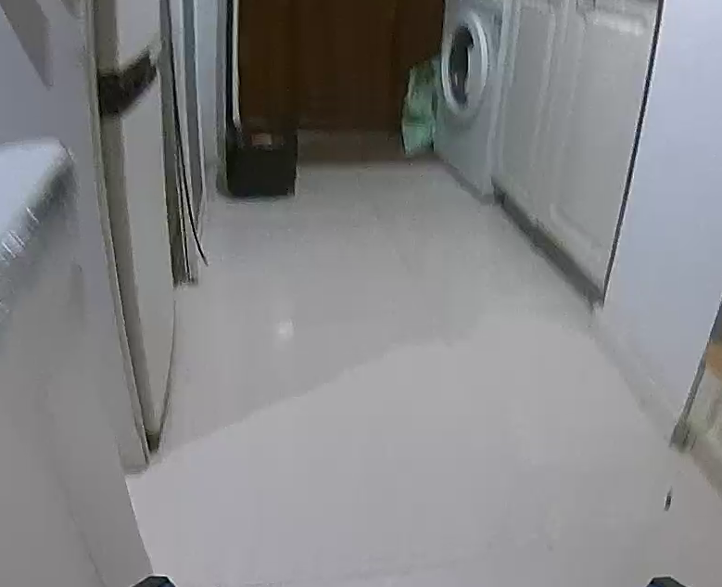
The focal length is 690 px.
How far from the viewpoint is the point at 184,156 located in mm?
1744

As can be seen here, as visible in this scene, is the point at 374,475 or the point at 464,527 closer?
the point at 464,527

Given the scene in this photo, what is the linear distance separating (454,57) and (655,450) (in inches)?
72.23

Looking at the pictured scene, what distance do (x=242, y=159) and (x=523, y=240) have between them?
102.2 centimetres

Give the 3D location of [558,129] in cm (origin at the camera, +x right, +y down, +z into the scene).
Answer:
(56.4, -49.6, 194.0)

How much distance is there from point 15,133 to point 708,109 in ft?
3.990

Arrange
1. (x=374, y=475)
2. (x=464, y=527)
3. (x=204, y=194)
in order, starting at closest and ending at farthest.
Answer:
(x=464, y=527) → (x=374, y=475) → (x=204, y=194)

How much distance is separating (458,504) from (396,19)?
94.87 inches

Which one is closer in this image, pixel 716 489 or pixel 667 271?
pixel 716 489

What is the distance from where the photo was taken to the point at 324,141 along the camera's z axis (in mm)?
3068

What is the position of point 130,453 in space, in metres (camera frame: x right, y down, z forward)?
(-0.436, 0.287, 1.223)

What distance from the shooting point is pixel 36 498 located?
0.300 meters

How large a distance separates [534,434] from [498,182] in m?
1.294

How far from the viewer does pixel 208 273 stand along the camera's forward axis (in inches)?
77.48

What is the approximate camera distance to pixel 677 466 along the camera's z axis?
4.222ft

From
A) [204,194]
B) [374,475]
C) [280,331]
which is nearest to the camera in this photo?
[374,475]

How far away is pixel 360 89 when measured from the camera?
10.112 ft

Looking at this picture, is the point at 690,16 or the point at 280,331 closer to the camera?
the point at 690,16

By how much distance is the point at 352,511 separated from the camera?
3.822 feet

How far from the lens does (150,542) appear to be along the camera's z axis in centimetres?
108.0

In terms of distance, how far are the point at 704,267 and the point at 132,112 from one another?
1.089 meters

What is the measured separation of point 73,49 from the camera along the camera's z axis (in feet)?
2.939

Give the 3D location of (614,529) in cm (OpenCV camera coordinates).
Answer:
(45.6, 41.4, 113.3)
